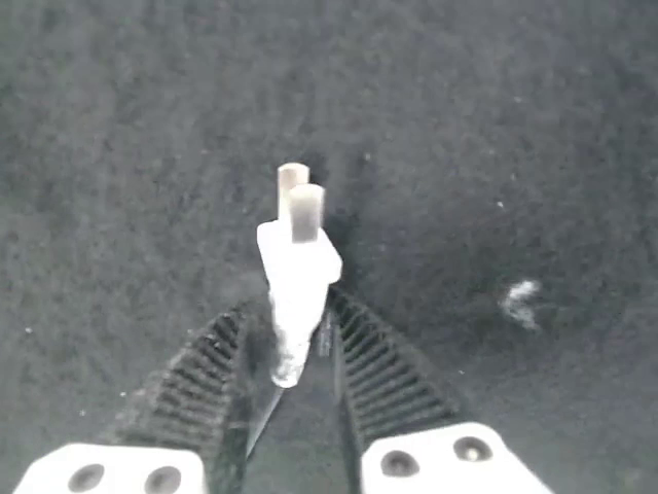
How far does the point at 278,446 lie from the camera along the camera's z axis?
13.5 cm

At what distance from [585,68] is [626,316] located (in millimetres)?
61

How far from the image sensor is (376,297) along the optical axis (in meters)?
0.114

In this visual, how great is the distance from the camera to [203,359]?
0.310 ft

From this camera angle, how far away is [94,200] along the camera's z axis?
106 mm

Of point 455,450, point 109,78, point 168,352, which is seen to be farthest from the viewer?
point 168,352

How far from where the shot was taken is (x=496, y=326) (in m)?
0.117

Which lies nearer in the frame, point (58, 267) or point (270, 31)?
point (270, 31)

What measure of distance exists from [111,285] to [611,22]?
122mm

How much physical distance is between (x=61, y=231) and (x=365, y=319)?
0.074 meters

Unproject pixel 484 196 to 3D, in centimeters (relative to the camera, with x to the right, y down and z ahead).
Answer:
(3.6, -1.0, 10.4)

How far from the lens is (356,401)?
0.086 m

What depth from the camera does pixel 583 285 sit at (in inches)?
4.41

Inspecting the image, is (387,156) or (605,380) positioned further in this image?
(605,380)

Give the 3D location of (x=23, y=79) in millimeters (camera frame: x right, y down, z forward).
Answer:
(-62, -33, 96)

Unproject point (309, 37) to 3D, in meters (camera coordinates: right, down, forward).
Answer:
(-0.003, -0.040, 0.092)

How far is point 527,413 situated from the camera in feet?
0.417

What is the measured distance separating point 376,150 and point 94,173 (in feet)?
0.205

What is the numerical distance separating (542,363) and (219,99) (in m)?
0.102

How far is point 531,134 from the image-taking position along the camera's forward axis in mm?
99

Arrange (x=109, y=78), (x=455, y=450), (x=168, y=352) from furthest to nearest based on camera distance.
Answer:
(x=168, y=352), (x=109, y=78), (x=455, y=450)

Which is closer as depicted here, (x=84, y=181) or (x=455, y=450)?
(x=455, y=450)
